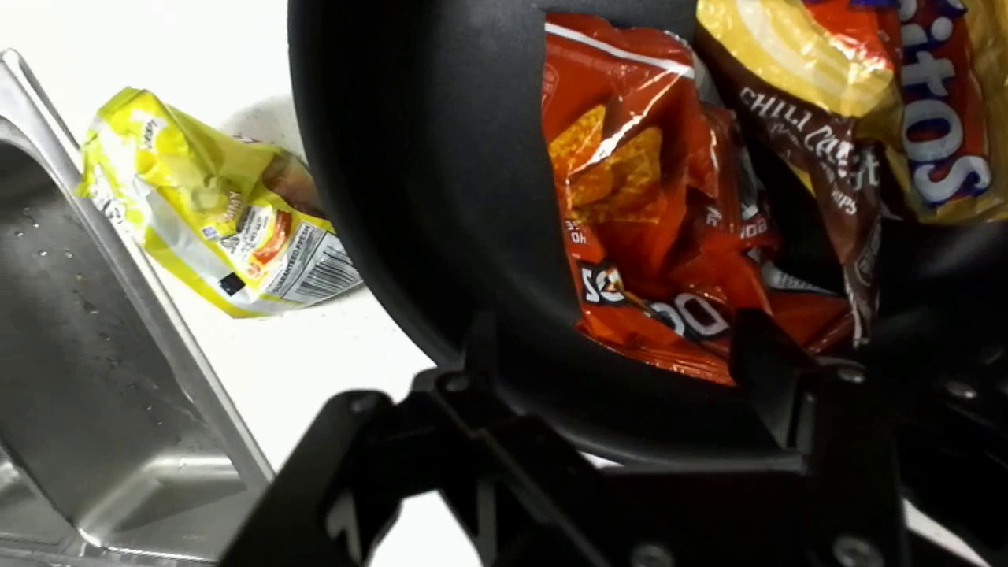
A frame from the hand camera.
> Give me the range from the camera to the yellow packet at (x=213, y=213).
26.0 cm
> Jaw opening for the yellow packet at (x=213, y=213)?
7.6 cm
